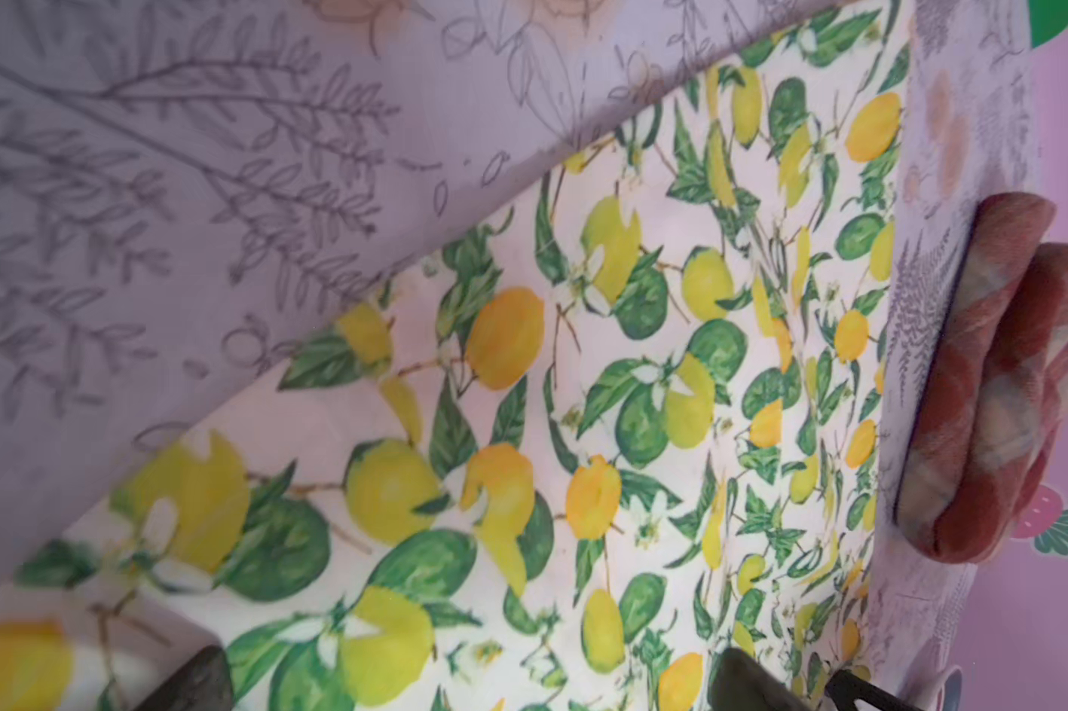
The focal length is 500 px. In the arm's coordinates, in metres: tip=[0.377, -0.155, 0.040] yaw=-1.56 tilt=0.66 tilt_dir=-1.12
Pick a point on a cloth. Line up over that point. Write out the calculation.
Cloth: at (1015, 364)
Where the gripper would land: (408, 609)
Offset right in the image ≈ 0.395 m
Offset up in the image ≈ 0.020 m
Image right, in the arm's axes = (cos(yaw), sin(yaw)) = (cos(-1.56), sin(-1.56)) = (0.011, -1.000)
Image up, in the arm's axes = (-sin(yaw), cos(yaw)) = (1.000, 0.011)
Move = offset right · image right + offset up · image up = 0.395 · (0.011, -1.000) + 0.020 · (1.000, 0.011) = (0.024, -0.395) m
Goal = tip + move = (0.377, -0.155) + (0.024, -0.395) = (0.401, -0.550) m
Distance to move = √(0.024² + (-0.395)²) = 0.396 m
Lined up before moving (within 0.02 m)? 0.396 ≥ 0.02, so no
